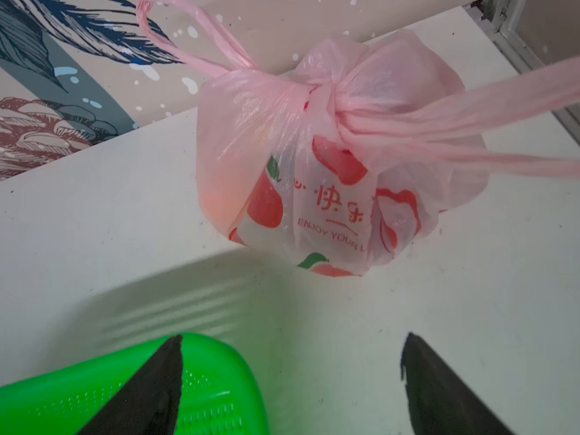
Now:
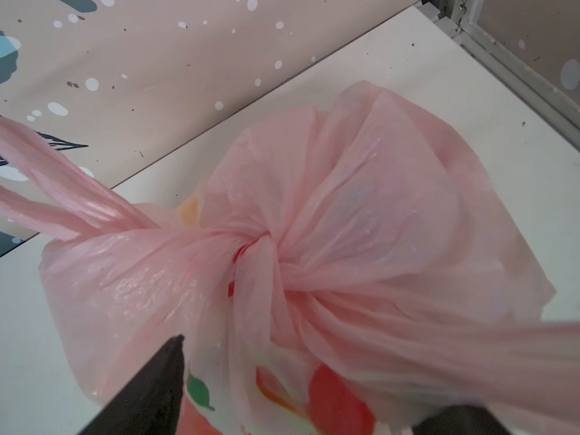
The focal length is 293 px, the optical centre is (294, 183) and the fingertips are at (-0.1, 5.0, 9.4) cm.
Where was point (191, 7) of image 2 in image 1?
out of view
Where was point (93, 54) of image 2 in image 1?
out of view
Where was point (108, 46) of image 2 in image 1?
out of view
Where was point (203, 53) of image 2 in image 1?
[295, 12]
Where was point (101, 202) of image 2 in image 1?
[244, 58]
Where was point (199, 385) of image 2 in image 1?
[274, 164]
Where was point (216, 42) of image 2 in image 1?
[306, 5]
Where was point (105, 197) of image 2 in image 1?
[246, 57]
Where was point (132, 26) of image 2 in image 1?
out of view
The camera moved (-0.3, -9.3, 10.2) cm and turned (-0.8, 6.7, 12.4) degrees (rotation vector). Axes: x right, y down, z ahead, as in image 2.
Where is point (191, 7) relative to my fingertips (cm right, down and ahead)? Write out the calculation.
In image 1: out of view, so can't triangulate
Depth: about 24.8 cm
Right of the camera: about -8.8 cm
Down from the camera: about -14.0 cm
From the fingertips = (right, down, depth) - fingertips = (-8.8, -14.0, 24.8) - (-0.1, 5.0, 9.4) = (-8.7, -19.0, 15.4) cm
Would the fingertips close on that exact spot? no
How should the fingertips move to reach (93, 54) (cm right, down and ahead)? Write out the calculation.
In image 1: out of view, so can't triangulate
Depth: about 24.2 cm
Right of the camera: about -16.7 cm
Down from the camera: about -10.0 cm
From the fingertips = (right, down, depth) - fingertips = (-16.7, -10.0, 24.2) - (-0.1, 5.0, 9.4) = (-16.6, -15.0, 14.8) cm
Would the fingertips close on that exact spot? no
